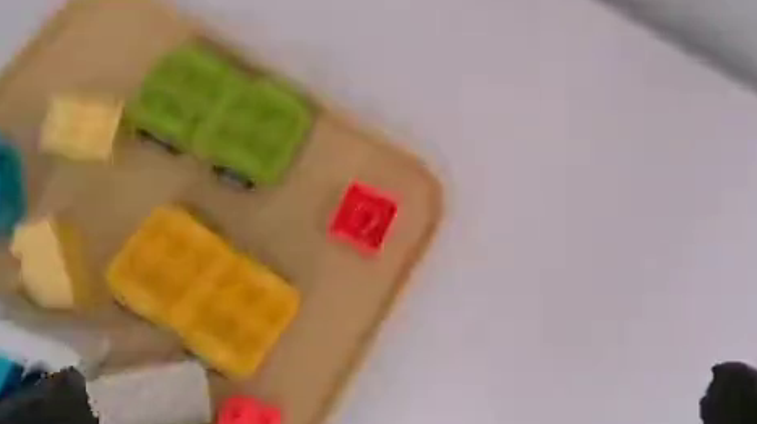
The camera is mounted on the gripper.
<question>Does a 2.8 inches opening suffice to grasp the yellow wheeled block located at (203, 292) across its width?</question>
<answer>yep</answer>
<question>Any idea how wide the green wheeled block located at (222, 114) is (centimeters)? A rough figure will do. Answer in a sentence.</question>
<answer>The estimated width of the green wheeled block located at (222, 114) is 10 centimeters.</answer>
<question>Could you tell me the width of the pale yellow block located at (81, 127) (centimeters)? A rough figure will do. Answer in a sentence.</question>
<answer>The physical width of the pale yellow block located at (81, 127) comes out to 4 centimeters.</answer>
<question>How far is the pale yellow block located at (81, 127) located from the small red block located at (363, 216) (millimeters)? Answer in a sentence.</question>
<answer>A string stretched from the pale yellow block located at (81, 127) to the small red block located at (363, 216) would measure 174 millimeters.</answer>
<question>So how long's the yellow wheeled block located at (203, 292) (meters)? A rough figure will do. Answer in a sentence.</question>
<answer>The longest side of the yellow wheeled block located at (203, 292) is approximately 0.10 meters.</answer>
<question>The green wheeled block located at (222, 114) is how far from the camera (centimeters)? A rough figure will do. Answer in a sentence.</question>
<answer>The camera is separated from the green wheeled block located at (222, 114) by 38 centimeters.</answer>
